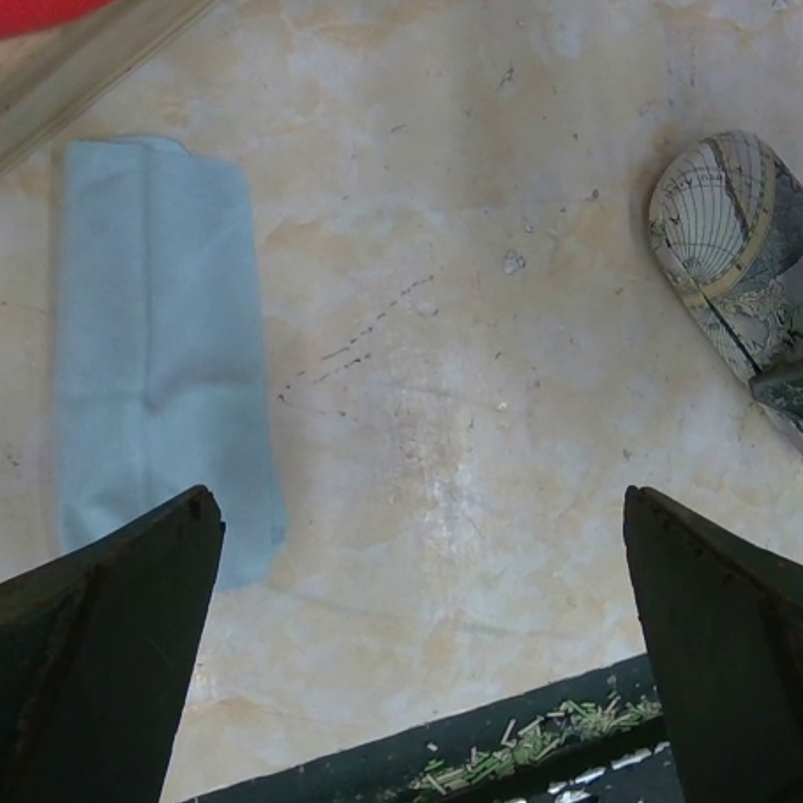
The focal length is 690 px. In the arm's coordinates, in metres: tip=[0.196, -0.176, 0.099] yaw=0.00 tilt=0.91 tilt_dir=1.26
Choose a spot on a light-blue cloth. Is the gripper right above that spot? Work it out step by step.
Light-blue cloth: at (159, 406)
Spot straight below the gripper: (330, 470)
Error right in the image ~ -0.054 m
Error up in the image ~ 0.022 m
Image right, in the arm's axes = (cos(yaw), sin(yaw)) = (cos(0.00), sin(0.00)) = (1.000, 0.000)
Image up, in the arm's axes = (-sin(yaw), cos(yaw)) = (0.000, 1.000)
Move = error right * image right + error up * image up = -0.054 * (1.000, 0.000) + 0.022 * (0.000, 1.000) = (-0.054, 0.022) m
Target = tip + move = (0.196, -0.176) + (-0.054, 0.022) = (0.142, -0.154) m
Length of the move = sqrt((-0.054)**2 + 0.022**2) = 0.058 m
Lined up (within 0.02 m)? 0.058 >= 0.02, so no
